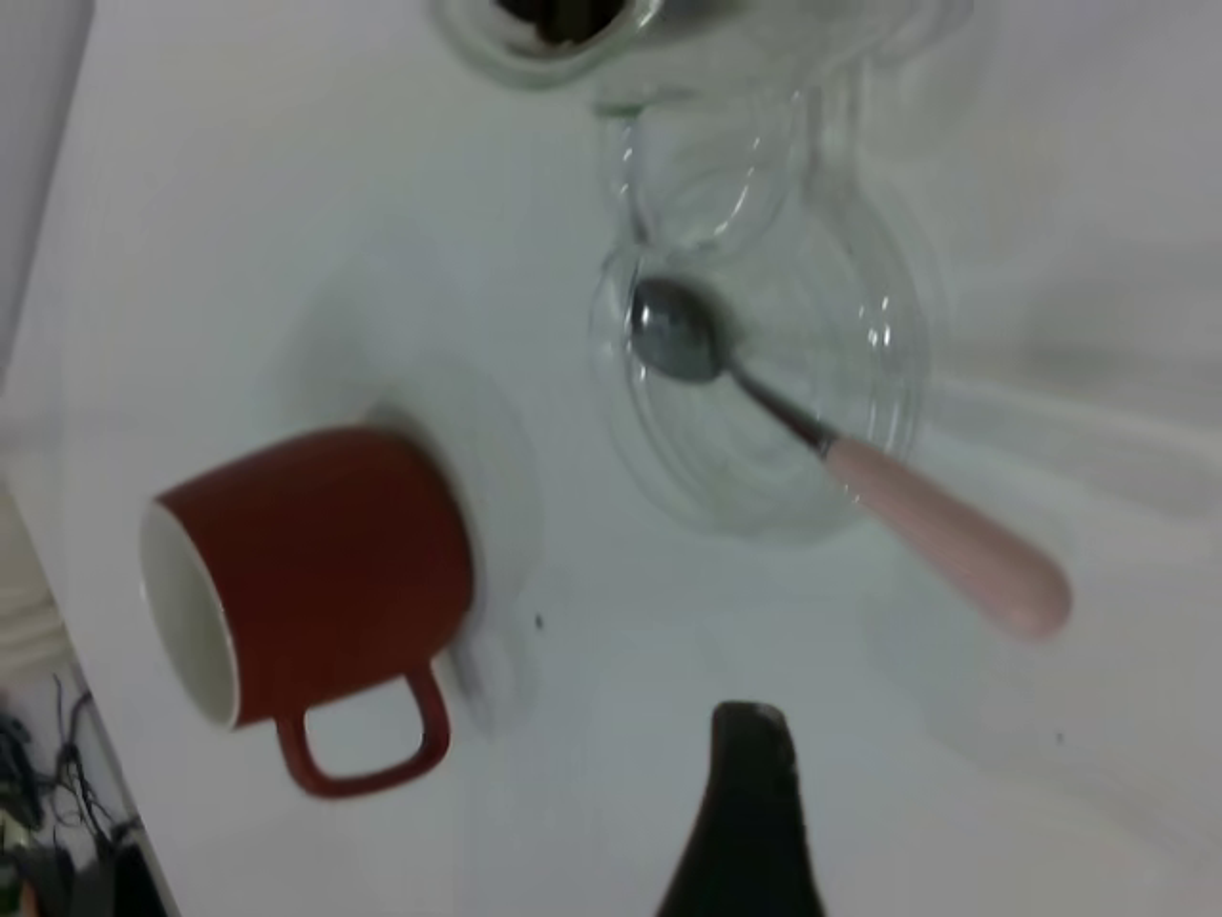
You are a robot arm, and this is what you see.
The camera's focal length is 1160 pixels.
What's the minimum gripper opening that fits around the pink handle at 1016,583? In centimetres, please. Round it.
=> 1 centimetre
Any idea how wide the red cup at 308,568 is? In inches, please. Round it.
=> 4 inches
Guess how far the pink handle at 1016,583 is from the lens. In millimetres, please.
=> 179 millimetres
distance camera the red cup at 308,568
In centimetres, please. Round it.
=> 36 centimetres
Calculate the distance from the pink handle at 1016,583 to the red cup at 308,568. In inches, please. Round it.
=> 9 inches
